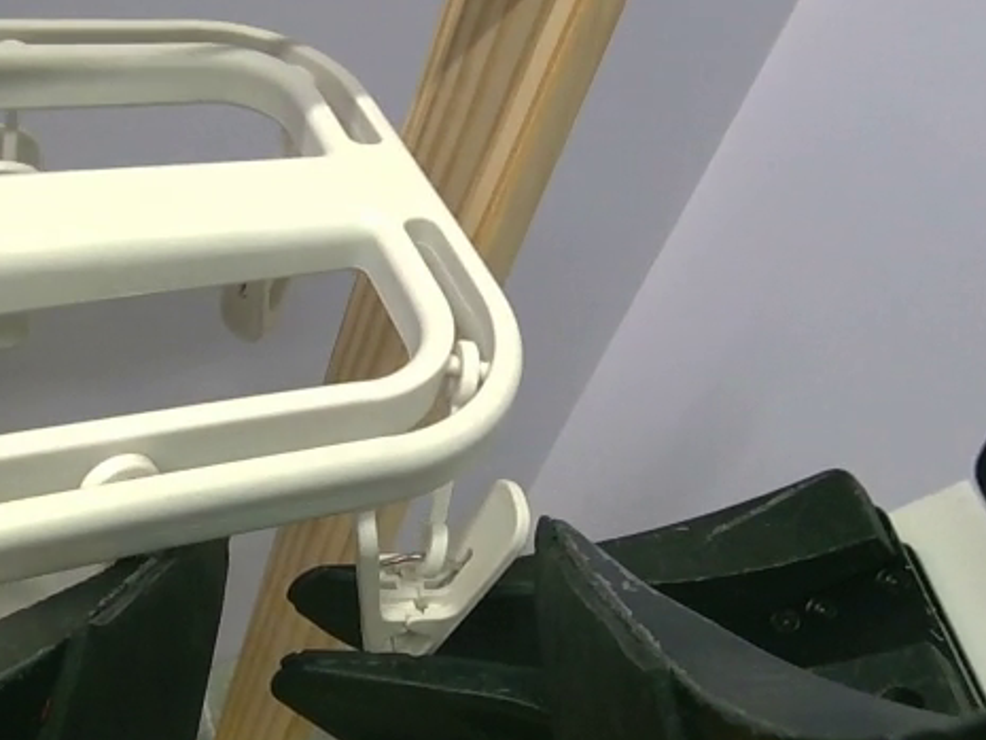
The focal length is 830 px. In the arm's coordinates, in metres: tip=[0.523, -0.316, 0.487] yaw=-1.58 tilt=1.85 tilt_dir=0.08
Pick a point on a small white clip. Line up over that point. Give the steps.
Small white clip: at (418, 598)
Where the gripper would land: (379, 532)
Error right in the image ≈ 0.014 m
Error up in the image ≈ 0.005 m (measured in the arm's xy plane; from this camera angle, the point appears below the landing spot)
Image right, in the arm's axes = (cos(yaw), sin(yaw)) = (cos(-1.58), sin(-1.58)) = (-0.009, -1.000)
Image up, in the arm's axes = (-sin(yaw), cos(yaw)) = (1.000, -0.009)
Move = error right * image right + error up * image up = 0.014 * (-0.009, -1.000) + 0.005 * (1.000, -0.009) = (0.005, -0.014) m
New position = tip + move = (0.523, -0.316) + (0.005, -0.014) = (0.528, -0.330) m
Length of the move = sqrt(0.005^2 + (-0.014)^2) = 0.015 m
Lined up already (within 0.02 m)? 0.015 < 0.02, so yes
